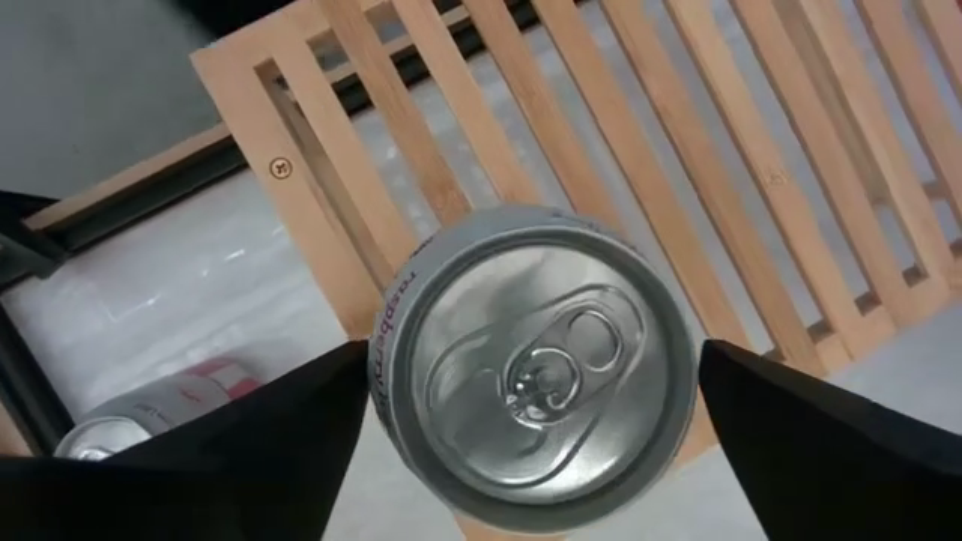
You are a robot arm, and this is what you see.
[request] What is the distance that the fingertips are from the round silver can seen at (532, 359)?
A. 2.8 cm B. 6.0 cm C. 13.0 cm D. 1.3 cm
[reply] A. 2.8 cm
